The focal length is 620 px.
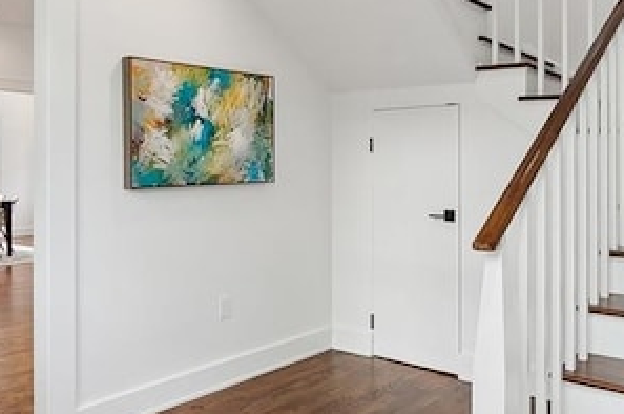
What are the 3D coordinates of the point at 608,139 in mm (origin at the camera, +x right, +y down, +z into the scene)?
(1183, -270, 2386)

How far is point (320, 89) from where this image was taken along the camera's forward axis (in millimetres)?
4349

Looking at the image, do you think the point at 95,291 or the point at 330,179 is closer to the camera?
the point at 95,291

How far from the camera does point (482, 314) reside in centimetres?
172

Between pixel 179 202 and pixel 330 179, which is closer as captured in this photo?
pixel 179 202

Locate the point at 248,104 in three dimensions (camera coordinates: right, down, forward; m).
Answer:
(-0.37, -0.63, 3.78)

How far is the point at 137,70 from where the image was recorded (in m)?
3.19

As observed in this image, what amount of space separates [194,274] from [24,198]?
8944 mm

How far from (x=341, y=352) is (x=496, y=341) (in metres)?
2.88

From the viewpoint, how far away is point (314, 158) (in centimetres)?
436

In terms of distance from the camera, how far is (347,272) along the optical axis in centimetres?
446

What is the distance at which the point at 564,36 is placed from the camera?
2.97 m

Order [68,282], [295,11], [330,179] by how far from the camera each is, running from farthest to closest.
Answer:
[330,179] → [295,11] → [68,282]

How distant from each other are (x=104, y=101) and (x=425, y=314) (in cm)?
232

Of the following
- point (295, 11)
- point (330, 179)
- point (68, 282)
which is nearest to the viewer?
point (68, 282)

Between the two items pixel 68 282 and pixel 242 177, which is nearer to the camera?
pixel 68 282

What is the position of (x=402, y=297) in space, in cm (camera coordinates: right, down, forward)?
(61, 59, 414)

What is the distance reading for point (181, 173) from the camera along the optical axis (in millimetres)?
3469

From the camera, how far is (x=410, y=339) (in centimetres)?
411

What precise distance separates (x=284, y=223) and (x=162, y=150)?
3.63ft

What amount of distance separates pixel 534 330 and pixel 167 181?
2098mm

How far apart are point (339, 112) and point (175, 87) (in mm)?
1389

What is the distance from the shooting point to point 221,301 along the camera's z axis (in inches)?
150
